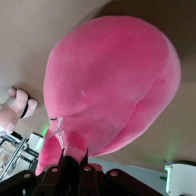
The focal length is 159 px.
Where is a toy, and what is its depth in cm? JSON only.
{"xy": [110, 81], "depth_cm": 13.6}
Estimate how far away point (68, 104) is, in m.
0.14
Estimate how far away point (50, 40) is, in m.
0.28
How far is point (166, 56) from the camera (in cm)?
14.1
